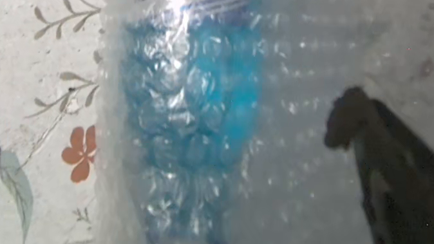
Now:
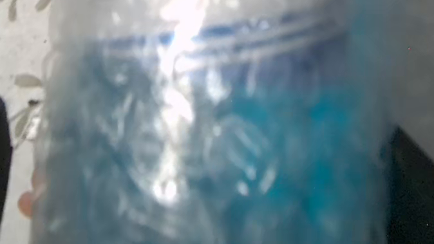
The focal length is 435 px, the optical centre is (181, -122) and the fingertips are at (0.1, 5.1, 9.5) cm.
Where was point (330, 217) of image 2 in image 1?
[254, 76]
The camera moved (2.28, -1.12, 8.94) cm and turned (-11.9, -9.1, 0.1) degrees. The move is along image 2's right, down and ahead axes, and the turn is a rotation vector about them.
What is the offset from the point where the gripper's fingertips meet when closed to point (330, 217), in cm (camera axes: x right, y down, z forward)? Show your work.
In image 1: (254, 76)
Lens distortion: small
Without the rotation = (254, 76) rotated by (11.9, 9.1, -0.1) degrees = (320, -20)
Disparity in y = -20 - 217 = -237 px
Pixels from centre = -20 - (-122) = 102 px
Depth = (focal length * move down - pixels from centre * move ahead) / disparity = (435 * (-1.12) - 102 * 8.94) / (-237) = (-487.2 - 911.88) / (-237) = -1399.08 / (-237) = 5.9 cm
Right of the camera ≈ 2.0 cm
Down from the camera ≈ 4.3 cm
Offset = (right, down, depth) - fingertips = (2.0, 4.3, 5.9) - (0.1, 5.1, 9.5) = (1.9, -0.8, -3.6) cm
Between the fingers? no
